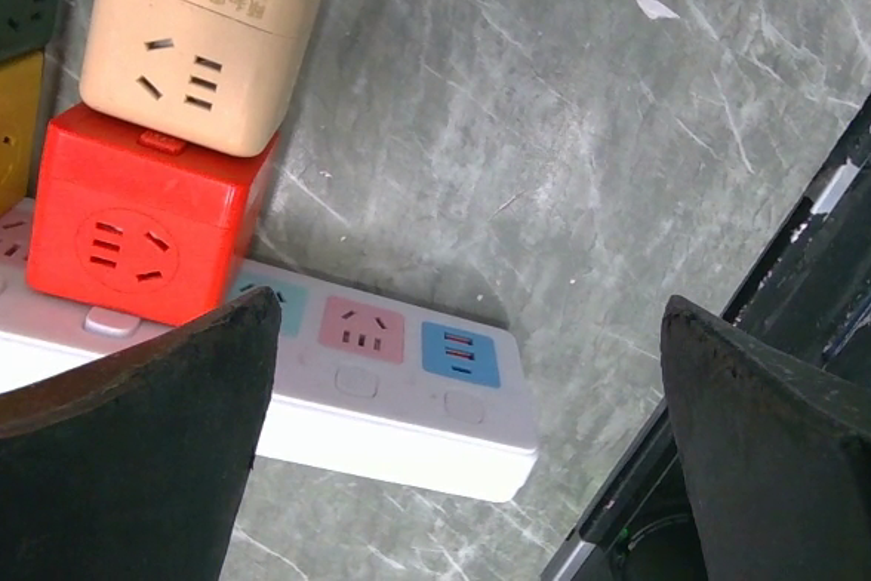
If objects are stored in an array ordered by image column, with index 0 at the left, which gets index 0: the plug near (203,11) or the white power strip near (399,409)? The plug.
If a flashlight at the white power strip were aimed straight at the plug, which way across the photo would its beam point, left or right? Left.
